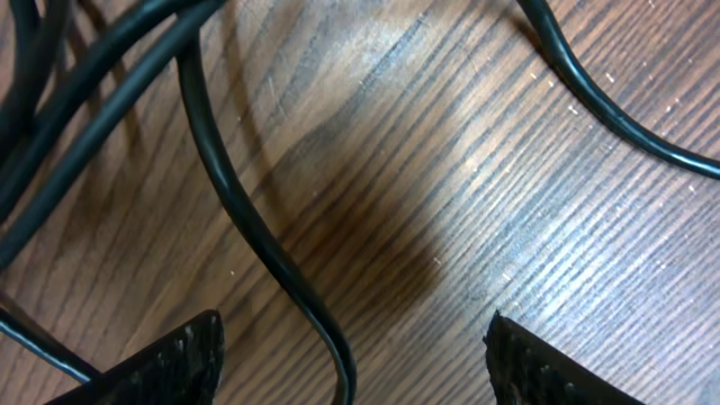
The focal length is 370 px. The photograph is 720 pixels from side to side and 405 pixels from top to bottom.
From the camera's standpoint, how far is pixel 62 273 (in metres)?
0.119

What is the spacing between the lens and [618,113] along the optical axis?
102 millimetres

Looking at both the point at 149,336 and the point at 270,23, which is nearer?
the point at 270,23

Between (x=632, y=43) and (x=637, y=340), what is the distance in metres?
0.093

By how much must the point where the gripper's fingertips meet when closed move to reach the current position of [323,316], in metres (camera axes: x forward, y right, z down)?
(0.021, -0.011, 0.002)

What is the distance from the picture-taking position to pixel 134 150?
0.109 m

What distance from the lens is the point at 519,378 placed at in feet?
0.263

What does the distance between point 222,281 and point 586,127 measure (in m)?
0.121

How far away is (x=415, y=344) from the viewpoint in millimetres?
122

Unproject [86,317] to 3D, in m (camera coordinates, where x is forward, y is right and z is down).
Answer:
(0.122, -0.093, 0.039)

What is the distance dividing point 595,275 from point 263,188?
107 millimetres

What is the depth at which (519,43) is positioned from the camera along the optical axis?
0.101 m

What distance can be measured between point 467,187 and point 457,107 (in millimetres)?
24

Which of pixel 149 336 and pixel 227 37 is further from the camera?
pixel 149 336

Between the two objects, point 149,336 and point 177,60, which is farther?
point 149,336

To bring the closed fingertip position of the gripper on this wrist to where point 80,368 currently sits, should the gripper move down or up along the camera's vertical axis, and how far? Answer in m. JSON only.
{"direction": "down", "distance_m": 0.023}

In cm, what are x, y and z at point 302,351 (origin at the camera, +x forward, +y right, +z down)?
(12.3, -2.0, 5.0)

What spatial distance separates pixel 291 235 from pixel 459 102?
6.4 centimetres

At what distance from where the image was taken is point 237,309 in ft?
0.394

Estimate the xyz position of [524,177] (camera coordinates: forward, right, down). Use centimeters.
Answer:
(10.9, 4.9, -0.8)

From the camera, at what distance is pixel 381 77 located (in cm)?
10.4

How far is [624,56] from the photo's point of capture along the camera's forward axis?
0.331 ft

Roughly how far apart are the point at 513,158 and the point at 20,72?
142mm

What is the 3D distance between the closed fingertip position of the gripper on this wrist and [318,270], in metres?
0.028

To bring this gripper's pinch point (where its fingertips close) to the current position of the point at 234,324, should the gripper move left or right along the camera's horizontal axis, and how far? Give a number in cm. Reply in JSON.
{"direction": "left", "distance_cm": 4.1}
